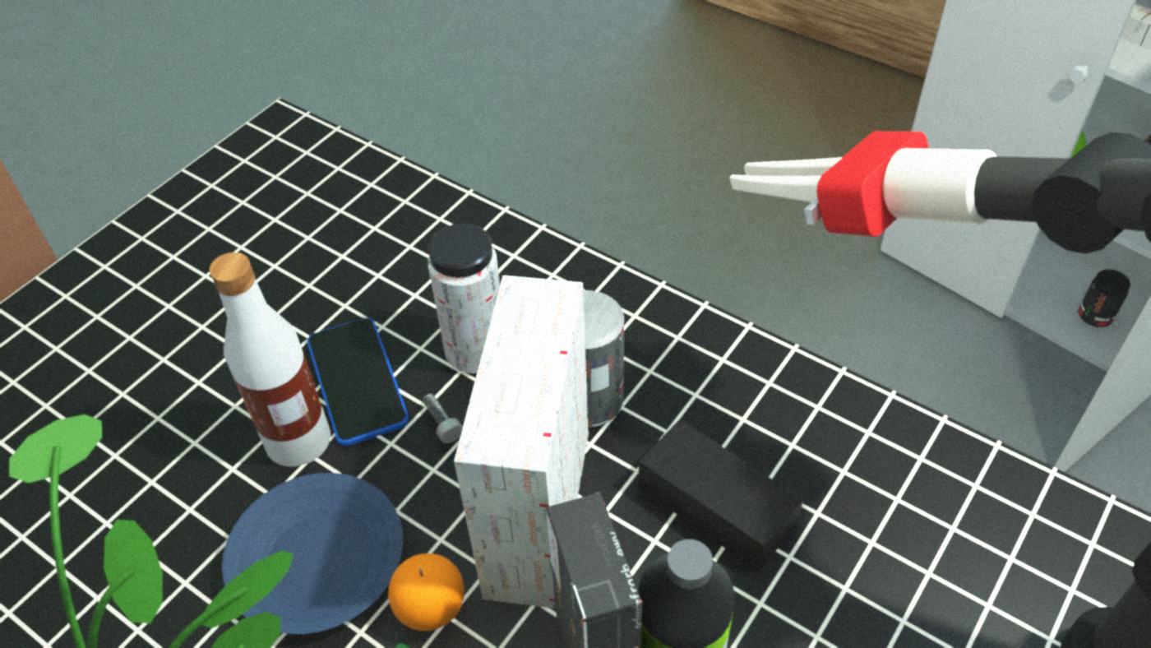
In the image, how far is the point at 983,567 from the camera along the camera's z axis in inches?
35.05

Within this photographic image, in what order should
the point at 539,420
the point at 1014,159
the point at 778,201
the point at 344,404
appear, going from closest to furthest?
the point at 1014,159 < the point at 539,420 < the point at 344,404 < the point at 778,201

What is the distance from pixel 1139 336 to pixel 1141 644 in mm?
981

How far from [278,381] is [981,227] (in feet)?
5.12

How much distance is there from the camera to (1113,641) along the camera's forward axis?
2.558 feet

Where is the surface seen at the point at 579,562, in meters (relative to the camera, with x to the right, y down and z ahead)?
(0.002, 0.157, 0.709)

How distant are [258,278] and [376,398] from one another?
0.22 metres

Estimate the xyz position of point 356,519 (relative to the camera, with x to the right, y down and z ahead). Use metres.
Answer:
(-0.189, 0.169, 0.929)

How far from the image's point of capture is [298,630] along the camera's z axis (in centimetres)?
84.9

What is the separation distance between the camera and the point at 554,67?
2.73 meters

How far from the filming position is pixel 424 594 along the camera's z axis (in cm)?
83.2

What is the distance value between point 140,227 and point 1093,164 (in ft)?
3.14

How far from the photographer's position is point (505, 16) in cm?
287.6

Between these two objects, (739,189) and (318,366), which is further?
(318,366)

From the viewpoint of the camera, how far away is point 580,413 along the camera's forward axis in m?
0.90

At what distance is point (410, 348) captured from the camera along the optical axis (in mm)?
1060

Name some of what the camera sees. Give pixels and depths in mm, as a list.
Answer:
- bolt (446, 424): 972 mm
- bottle (269, 367): 870 mm

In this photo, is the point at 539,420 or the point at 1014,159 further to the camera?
the point at 539,420
